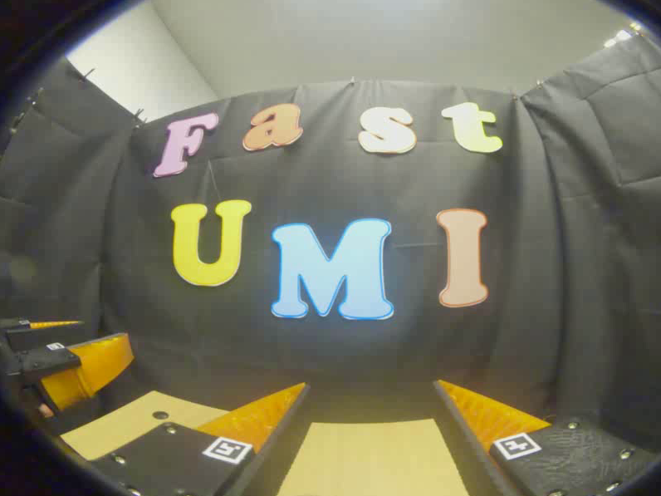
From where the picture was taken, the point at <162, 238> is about 67.5cm away.
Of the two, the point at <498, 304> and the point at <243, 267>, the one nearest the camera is the point at <498, 304>.
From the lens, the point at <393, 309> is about 54.6cm away.
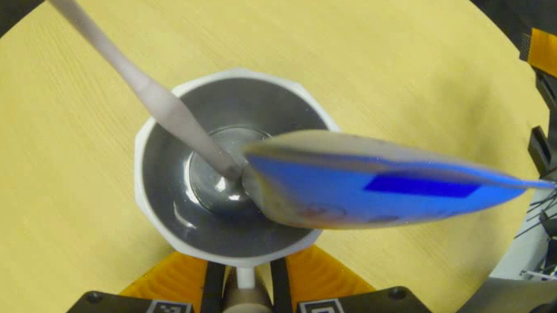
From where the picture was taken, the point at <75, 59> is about 23.2cm away.
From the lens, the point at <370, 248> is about 26.2cm away.
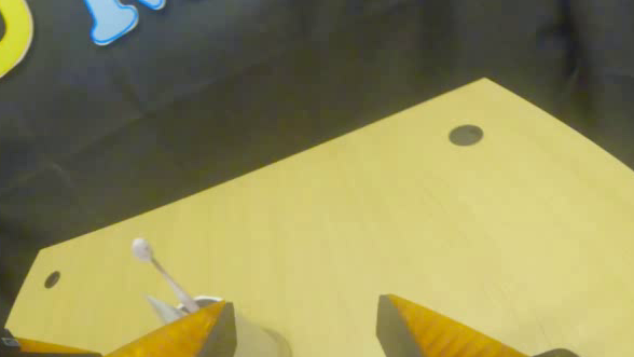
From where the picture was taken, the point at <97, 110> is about 59.2cm away.
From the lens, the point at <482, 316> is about 26.7cm away.
